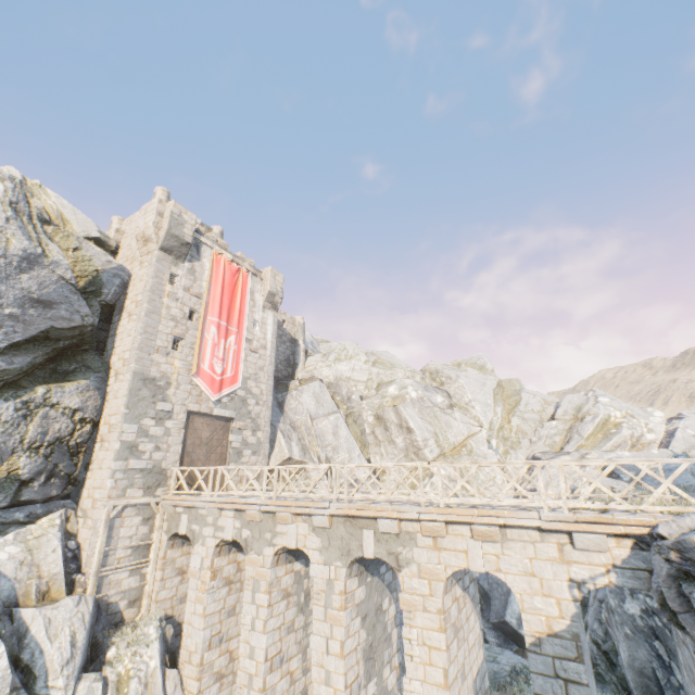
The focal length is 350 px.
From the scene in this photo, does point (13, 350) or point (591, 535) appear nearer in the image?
point (591, 535)

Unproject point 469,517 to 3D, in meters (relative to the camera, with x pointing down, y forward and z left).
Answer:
(4.42, 9.04, -3.18)

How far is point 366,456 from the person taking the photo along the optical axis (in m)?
27.2

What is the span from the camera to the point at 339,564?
10.8m

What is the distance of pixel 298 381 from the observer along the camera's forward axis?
28.5 meters

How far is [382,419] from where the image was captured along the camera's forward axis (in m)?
29.0

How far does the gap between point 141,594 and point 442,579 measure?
12.8 meters

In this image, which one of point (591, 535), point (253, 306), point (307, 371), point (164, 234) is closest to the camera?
point (591, 535)

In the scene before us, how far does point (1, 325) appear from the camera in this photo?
1215cm

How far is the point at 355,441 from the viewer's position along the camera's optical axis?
1058 inches

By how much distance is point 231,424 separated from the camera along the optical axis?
65.4 feet

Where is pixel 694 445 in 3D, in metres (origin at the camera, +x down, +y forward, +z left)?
(6.51, 23.02, -22.98)

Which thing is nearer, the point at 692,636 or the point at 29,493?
the point at 692,636

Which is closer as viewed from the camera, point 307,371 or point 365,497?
point 365,497

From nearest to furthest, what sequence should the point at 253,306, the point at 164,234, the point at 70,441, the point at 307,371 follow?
1. the point at 70,441
2. the point at 164,234
3. the point at 253,306
4. the point at 307,371

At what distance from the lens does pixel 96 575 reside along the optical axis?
13.0m

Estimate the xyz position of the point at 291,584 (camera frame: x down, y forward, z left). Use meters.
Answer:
(8.69, 12.73, 2.05)

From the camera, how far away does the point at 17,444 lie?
12477 millimetres

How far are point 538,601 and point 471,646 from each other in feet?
13.0

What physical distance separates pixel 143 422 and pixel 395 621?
1313 centimetres

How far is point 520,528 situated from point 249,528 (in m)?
9.29

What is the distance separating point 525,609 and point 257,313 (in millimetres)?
20120

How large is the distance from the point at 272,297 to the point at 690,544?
2259 cm
